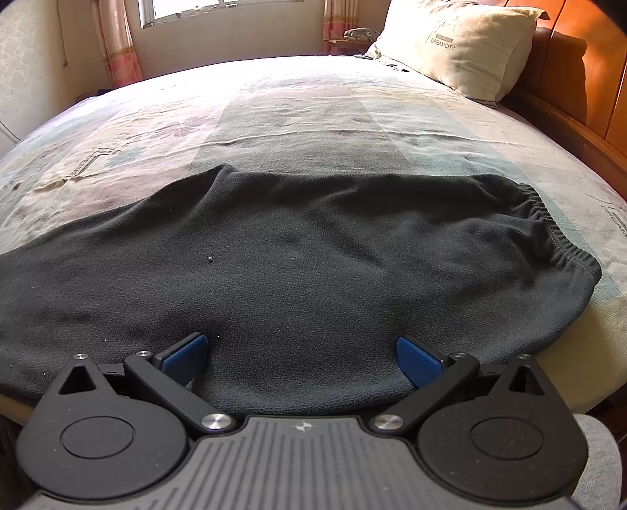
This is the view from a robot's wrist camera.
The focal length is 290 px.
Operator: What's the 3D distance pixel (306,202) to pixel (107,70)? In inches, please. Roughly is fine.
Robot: 113
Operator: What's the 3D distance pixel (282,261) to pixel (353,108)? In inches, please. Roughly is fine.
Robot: 15
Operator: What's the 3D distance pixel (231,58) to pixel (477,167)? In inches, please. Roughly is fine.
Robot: 97
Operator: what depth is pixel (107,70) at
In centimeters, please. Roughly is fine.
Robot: 170
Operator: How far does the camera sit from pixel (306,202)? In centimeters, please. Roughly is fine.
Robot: 22
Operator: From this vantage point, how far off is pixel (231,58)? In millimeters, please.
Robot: 1937
